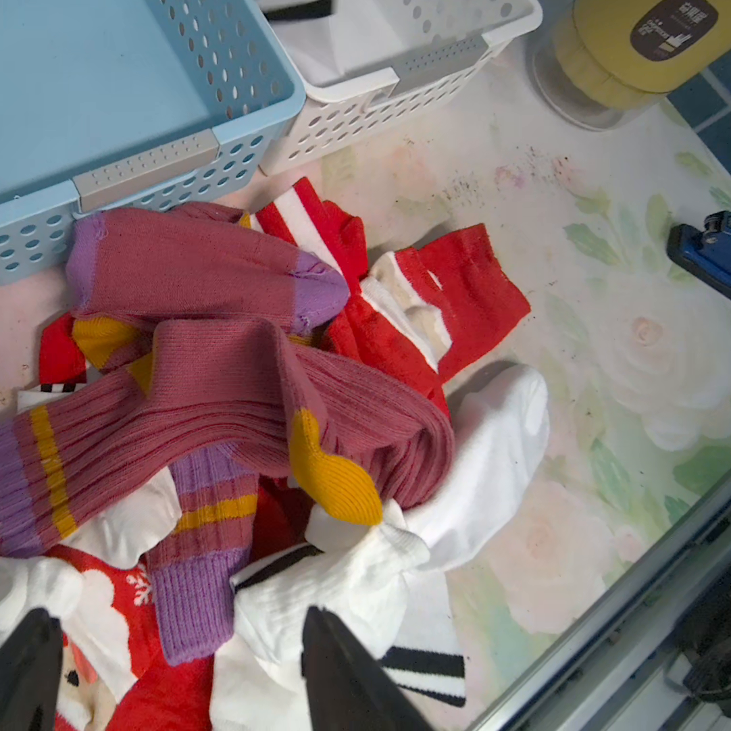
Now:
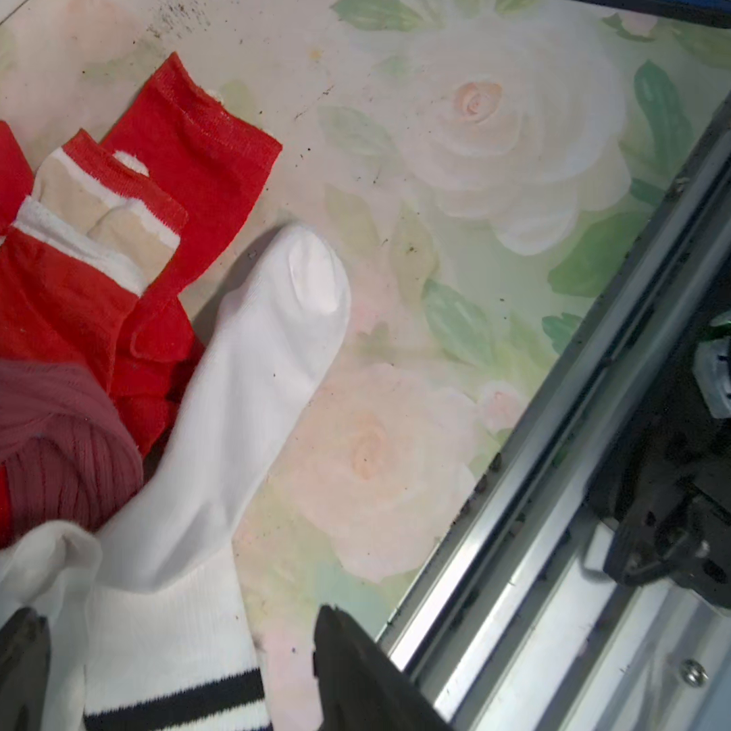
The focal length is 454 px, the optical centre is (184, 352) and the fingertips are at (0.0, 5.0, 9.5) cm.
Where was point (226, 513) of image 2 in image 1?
[469, 542]
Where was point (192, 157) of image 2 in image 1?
[468, 292]
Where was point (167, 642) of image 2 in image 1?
[408, 613]
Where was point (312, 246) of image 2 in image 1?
[540, 386]
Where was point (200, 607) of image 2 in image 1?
[425, 599]
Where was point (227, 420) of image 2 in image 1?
[482, 480]
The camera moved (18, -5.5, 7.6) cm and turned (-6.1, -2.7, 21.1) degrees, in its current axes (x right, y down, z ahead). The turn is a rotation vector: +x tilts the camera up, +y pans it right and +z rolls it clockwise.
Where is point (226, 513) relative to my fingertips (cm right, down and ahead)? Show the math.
In image 1: (469, 542)
Lens distortion: small
With the camera's turn undone = (469, 542) rotated by (6.1, 2.7, -21.1) degrees = (533, 376)
Disparity in x = 533 - 226 = 307 px
Pixels from centre = 533 - 184 = 349 px
Depth = (focal length * move right - pixels from centre * move ahead) / disparity = (454 * 18 - 349 * 7.6) / 307 = (8172 - 2652.4) / 307 = 5519.6 / 307 = 18.0 cm
Right of the camera: about 1.7 cm
Down from the camera: about 5.9 cm
From the fingertips = (right, down, depth) - fingertips = (1.7, 5.9, 18.0) - (0.0, 5.0, 9.5) = (1.7, 0.9, 8.5) cm
Between the fingers? no
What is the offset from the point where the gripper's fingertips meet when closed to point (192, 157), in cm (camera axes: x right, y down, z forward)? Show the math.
In image 1: (468, 292)
Lens distortion: small
With the camera's turn undone = (468, 292) rotated by (6.1, 2.7, -21.1) degrees = (455, 131)
Disparity in x = 455 - 192 = 263 px
Pixels from centre = 455 - 184 = 271 px
Depth = (focal length * move right - pixels from centre * move ahead) / disparity = (454 * 18 - 271 * 7.6) / 263 = (8172 - 2059.6) / 263 = 6112.4 / 263 = 23.2 cm
Right of the camera: about 0.4 cm
Down from the camera: about -9.4 cm
From the fingertips = (right, down, depth) - fingertips = (0.4, -9.4, 23.2) - (0.0, 5.0, 9.5) = (0.4, -14.4, 13.7) cm
Between the fingers? no
